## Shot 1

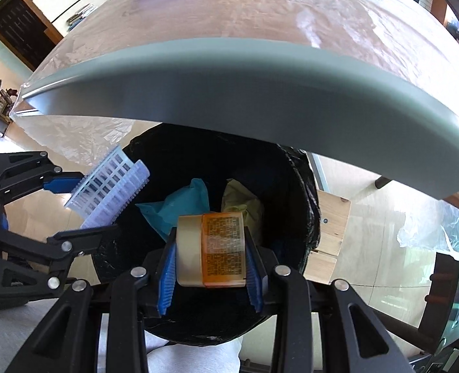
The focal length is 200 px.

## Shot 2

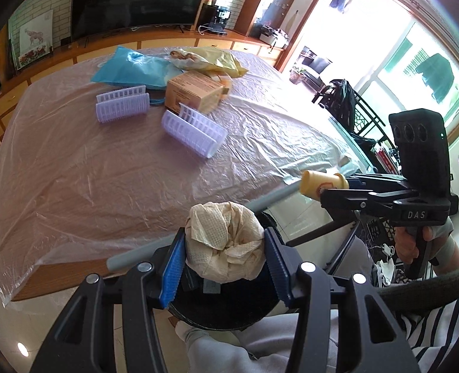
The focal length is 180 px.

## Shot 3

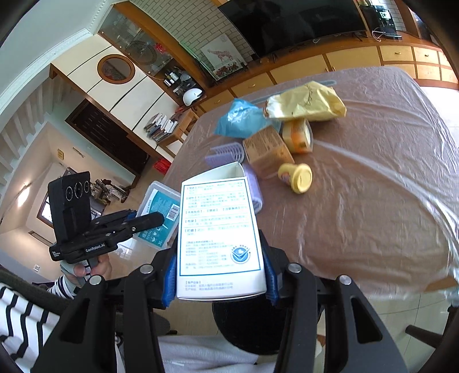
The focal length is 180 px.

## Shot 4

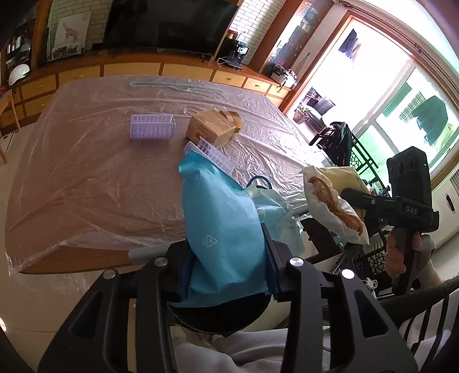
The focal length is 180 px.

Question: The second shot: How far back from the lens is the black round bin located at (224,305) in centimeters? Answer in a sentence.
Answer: The camera sees the black round bin located at (224,305) at a depth of 24.7cm.

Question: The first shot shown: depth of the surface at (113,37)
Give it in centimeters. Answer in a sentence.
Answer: Looking through the camera, the surface at (113,37) is about 10.3cm away.

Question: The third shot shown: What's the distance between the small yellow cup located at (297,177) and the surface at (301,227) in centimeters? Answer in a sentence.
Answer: The small yellow cup located at (297,177) and the surface at (301,227) are 5.9cm apart.

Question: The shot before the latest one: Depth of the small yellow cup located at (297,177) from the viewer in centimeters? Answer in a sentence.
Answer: The small yellow cup located at (297,177) has a depth from the camera of 19.6cm.

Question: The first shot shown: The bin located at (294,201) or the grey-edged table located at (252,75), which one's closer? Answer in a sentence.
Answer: Measured from the camera, the closer of the grey-edged table located at (252,75) and the bin located at (294,201) is the grey-edged table.

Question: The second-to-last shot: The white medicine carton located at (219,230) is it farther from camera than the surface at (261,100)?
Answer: Nope

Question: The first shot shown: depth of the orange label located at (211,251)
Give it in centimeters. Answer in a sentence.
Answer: The depth at the orange label located at (211,251) is 9.3cm.

